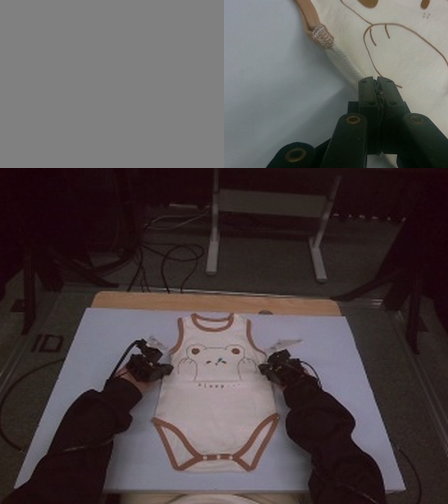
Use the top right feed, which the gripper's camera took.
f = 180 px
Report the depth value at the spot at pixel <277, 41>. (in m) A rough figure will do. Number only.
0.14
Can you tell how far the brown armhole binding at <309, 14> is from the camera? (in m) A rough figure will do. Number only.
0.14
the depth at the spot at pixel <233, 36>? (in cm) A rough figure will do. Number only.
14
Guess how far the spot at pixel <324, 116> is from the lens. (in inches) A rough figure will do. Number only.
5
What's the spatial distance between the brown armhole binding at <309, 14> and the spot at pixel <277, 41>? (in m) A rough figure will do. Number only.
0.03
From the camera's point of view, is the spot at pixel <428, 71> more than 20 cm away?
no
